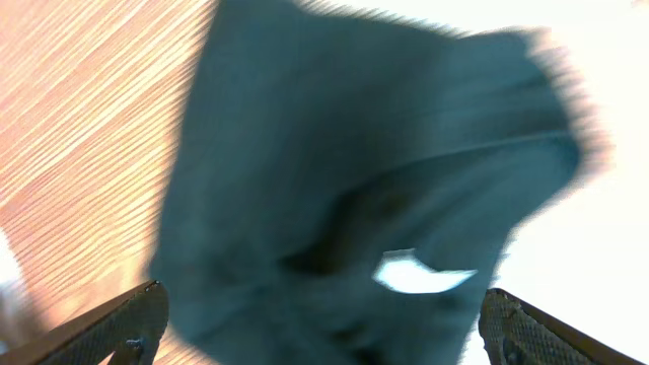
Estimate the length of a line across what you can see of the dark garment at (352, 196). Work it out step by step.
True size: about 22.7 cm
Edges: (173, 171), (518, 220)
Size in the image = sqrt((518 - 173)^2 + (220 - 171)^2) = 348 px
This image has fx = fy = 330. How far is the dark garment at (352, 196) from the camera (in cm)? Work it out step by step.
Distance = focal length * true size / size in the image = 330 * 22.7 / 348 = 21.5 cm
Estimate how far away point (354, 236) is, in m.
0.215
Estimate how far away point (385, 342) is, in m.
0.227
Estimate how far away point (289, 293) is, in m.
0.231
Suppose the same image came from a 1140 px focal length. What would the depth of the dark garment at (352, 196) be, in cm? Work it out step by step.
Distance = focal length * true size / size in the image = 1140 * 22.7 / 348 = 74.4 cm
